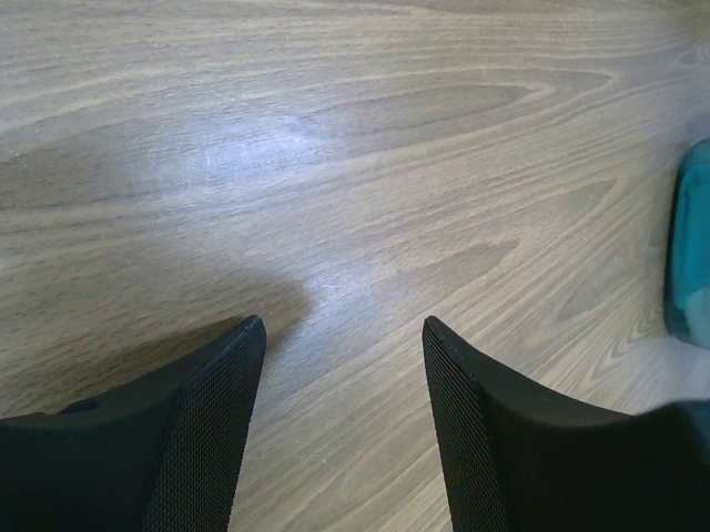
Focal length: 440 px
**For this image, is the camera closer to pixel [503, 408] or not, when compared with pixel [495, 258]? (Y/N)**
Y

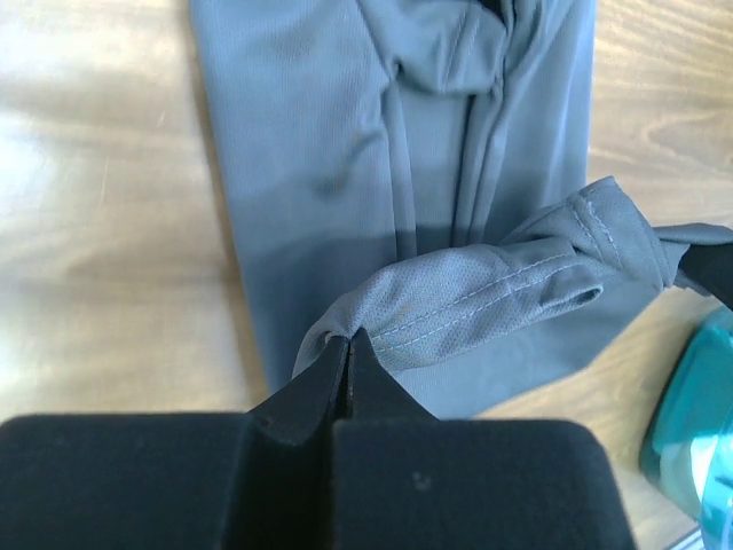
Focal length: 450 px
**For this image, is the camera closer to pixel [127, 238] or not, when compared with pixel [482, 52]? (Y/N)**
Y

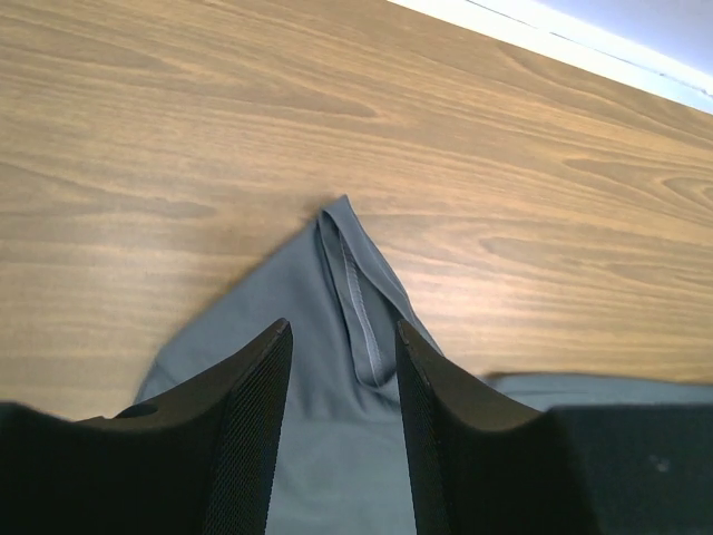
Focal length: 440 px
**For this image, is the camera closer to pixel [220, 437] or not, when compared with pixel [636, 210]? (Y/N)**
Y

